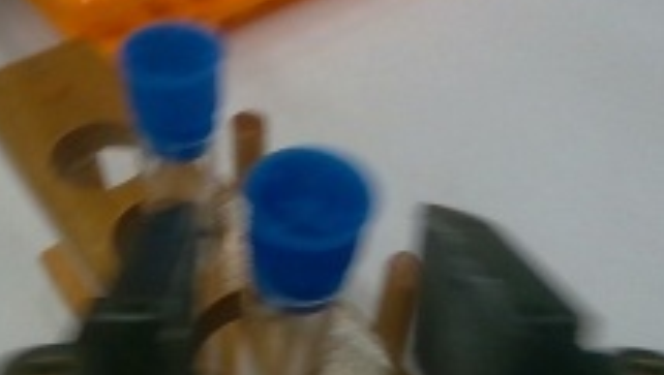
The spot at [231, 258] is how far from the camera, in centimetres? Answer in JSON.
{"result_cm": 10.8}
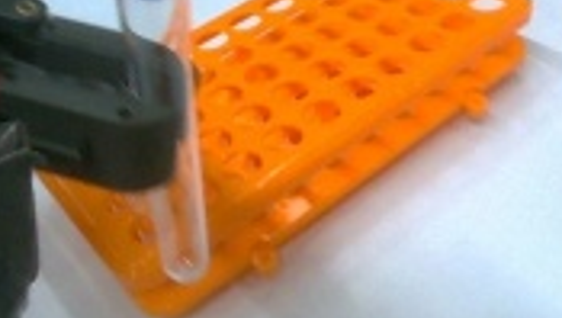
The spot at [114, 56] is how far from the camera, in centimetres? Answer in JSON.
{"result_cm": 16.5}
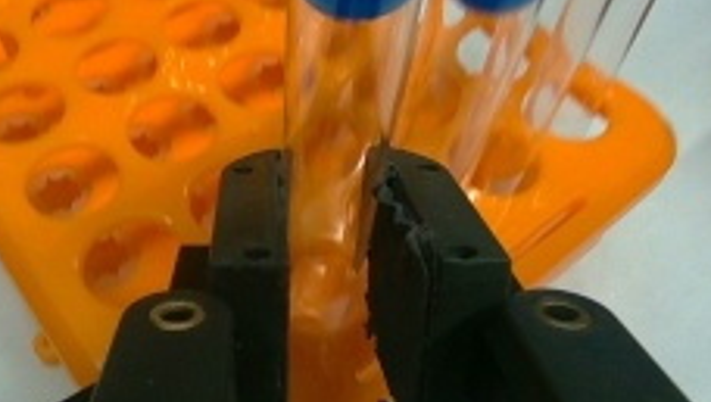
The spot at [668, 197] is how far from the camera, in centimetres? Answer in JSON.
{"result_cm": 19.8}
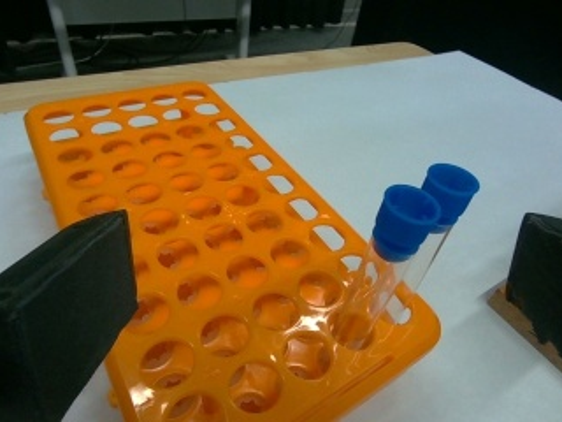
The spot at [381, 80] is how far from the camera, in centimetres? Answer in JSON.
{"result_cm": 46.6}
